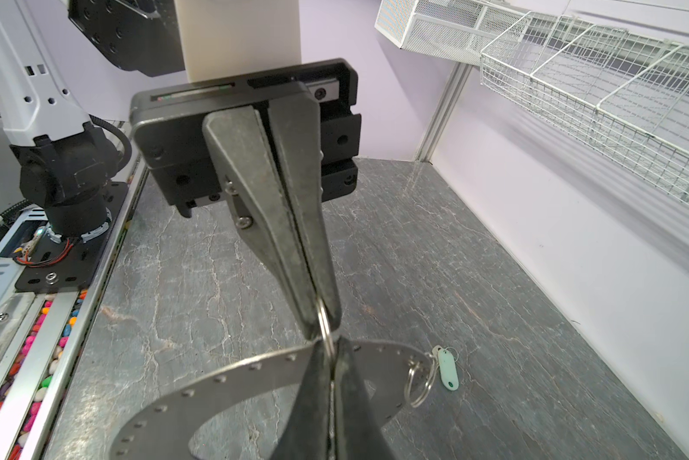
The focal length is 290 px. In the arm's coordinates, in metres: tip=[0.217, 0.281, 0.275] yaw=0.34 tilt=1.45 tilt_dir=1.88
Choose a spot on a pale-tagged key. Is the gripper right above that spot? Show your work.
Pale-tagged key: at (446, 370)
Going straight down, the gripper lands at: (329, 359)
Offset right in the picture: about 0.216 m
Offset up in the picture: about 0.146 m (as if seen from straight overhead; perspective puts the point's pixel below the landing spot)
Picture right, in the arm's axes = (cos(yaw), sin(yaw)) = (cos(0.34), sin(0.34)) = (0.943, 0.333)
Picture up, in the arm's axes = (-sin(yaw), cos(yaw)) = (-0.333, 0.943)
Move = offset right * picture right + offset up * picture up = 0.216 * (0.943, 0.333) + 0.146 * (-0.333, 0.943) = (0.155, 0.210) m
New position = tip + move = (0.217, 0.281) + (0.155, 0.210) = (0.372, 0.491) m
Distance to move = sqrt(0.155^2 + 0.210^2) = 0.261 m
Lined up (within 0.02 m)? 0.261 >= 0.02, so no
